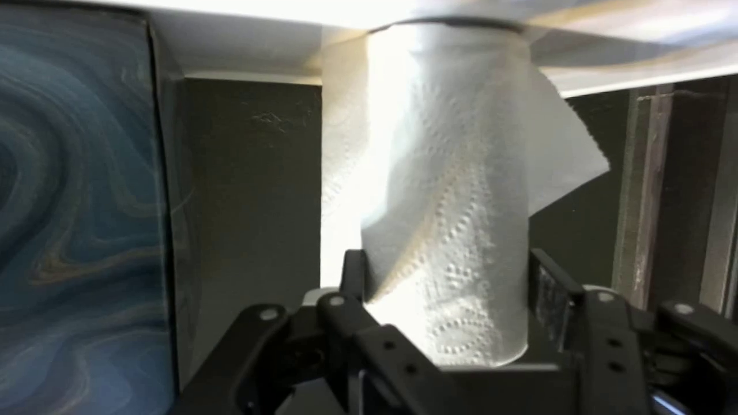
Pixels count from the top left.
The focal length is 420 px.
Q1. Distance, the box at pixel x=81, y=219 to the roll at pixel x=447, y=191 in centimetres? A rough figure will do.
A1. 11

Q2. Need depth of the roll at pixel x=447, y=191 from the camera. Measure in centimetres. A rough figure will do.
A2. 14

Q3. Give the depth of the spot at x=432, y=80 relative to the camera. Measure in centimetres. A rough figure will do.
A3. 13

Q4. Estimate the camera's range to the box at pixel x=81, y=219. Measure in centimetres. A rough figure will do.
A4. 12

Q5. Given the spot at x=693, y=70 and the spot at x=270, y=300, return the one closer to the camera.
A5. spot at x=693, y=70

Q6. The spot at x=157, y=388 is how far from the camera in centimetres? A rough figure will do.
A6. 13

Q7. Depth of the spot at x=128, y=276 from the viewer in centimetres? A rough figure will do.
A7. 13

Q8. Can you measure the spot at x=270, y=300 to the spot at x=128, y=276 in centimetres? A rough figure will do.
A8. 17

